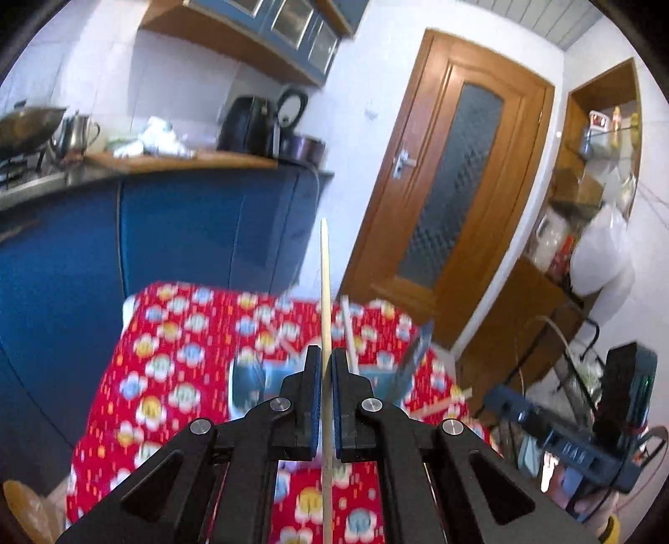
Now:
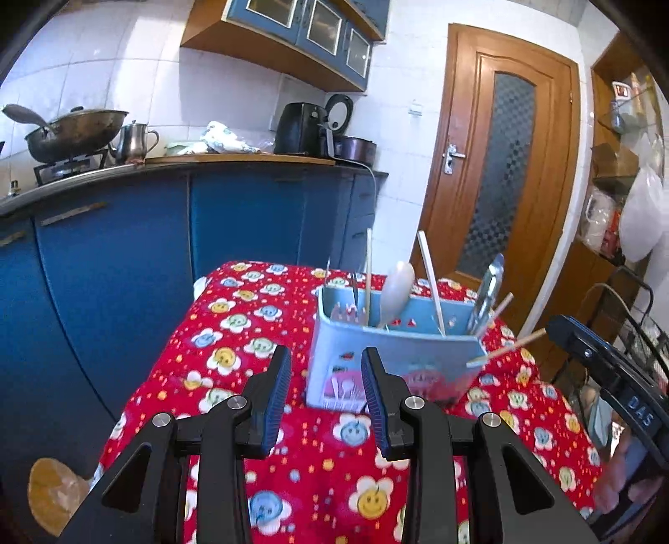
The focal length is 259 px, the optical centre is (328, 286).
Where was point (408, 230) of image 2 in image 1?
[350, 231]
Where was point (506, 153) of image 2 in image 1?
[460, 163]
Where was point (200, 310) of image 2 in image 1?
[125, 353]
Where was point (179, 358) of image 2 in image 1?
[110, 409]
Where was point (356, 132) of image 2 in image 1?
[306, 127]
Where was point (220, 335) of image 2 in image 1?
[145, 383]
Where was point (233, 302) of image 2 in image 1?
[157, 342]
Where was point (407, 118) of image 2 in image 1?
[362, 119]
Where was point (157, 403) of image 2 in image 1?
[97, 461]
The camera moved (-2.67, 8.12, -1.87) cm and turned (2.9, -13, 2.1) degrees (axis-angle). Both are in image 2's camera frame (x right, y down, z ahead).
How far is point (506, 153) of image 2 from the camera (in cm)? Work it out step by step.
Same point in image 1: (460, 163)
Lens distortion: too large to triangulate
Estimated depth ≈ 103.2 cm
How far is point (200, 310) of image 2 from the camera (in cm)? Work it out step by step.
Same point in image 1: (125, 353)
Lens distortion: too large to triangulate
Estimated depth ≈ 34.0 cm
